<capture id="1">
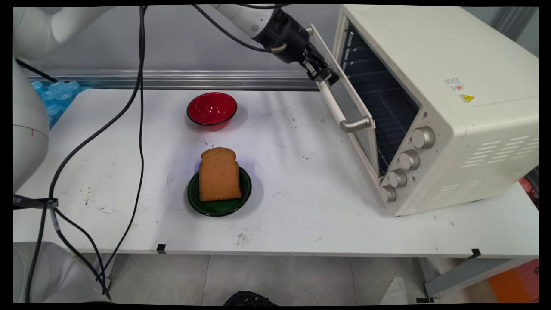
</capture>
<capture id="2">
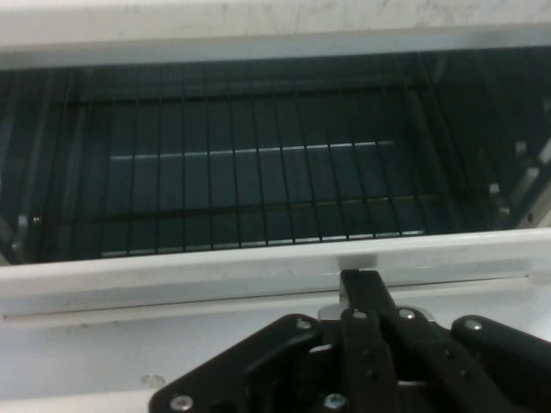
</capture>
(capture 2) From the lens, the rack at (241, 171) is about 47 cm away.
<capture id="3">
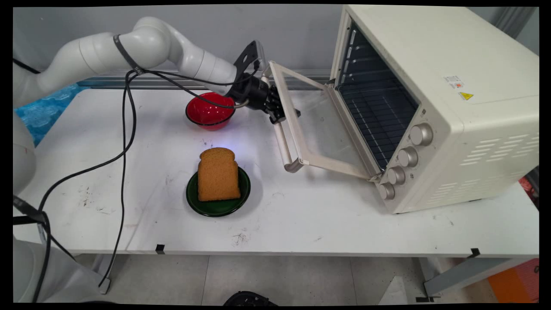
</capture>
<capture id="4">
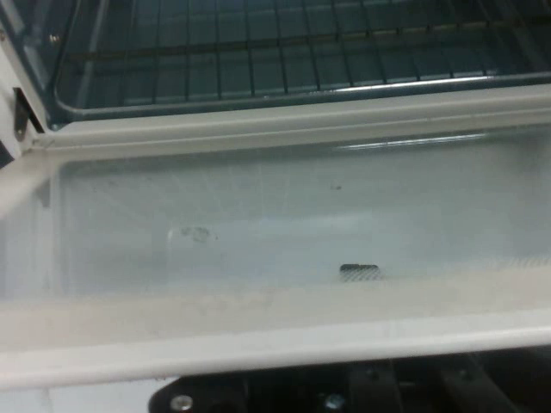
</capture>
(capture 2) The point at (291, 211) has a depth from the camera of 45 cm.
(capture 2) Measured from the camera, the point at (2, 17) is 19 cm away.
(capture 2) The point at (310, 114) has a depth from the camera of 50 cm.
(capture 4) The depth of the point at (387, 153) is 35 cm.
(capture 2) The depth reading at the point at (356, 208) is 45 cm.
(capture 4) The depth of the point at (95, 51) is 37 cm.
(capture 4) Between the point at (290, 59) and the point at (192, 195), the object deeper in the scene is the point at (290, 59).
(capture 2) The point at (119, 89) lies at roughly 50 cm from the camera.
